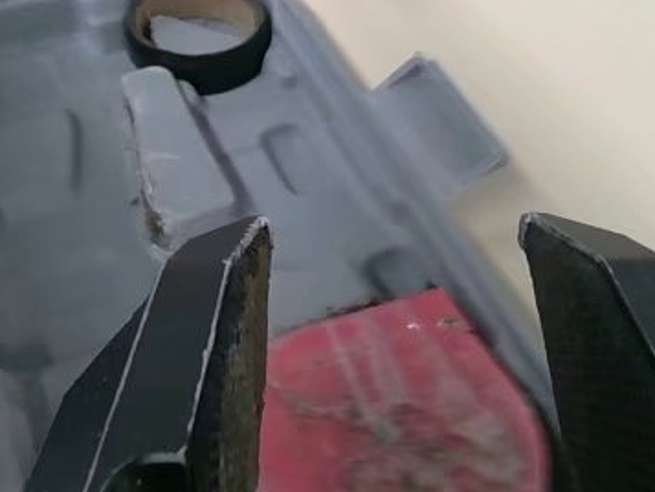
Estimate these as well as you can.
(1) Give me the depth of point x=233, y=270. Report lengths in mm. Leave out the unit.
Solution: 78
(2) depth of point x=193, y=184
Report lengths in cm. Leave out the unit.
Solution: 18.1
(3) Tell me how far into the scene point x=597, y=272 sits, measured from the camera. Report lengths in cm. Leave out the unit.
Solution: 7.5
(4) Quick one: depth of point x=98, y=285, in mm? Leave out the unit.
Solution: 166
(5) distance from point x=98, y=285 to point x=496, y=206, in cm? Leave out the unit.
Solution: 10.2
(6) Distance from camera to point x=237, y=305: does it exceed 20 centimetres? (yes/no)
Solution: no
